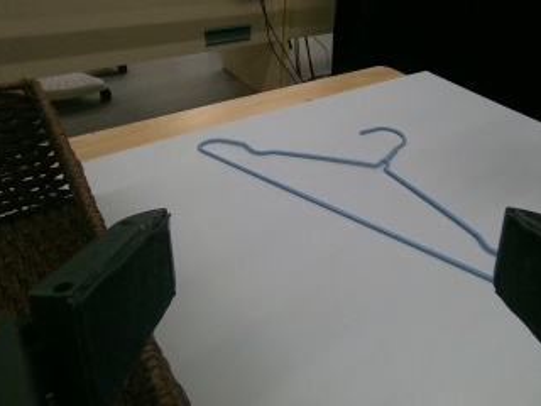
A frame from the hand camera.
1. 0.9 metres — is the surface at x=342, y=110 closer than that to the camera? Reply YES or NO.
YES.
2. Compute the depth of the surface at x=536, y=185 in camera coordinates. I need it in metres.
Approx. 0.408 metres.
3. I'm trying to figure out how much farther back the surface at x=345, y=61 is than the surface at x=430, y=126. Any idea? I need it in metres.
Approx. 0.879 metres.
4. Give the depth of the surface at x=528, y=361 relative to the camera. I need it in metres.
Approx. 0.247 metres.
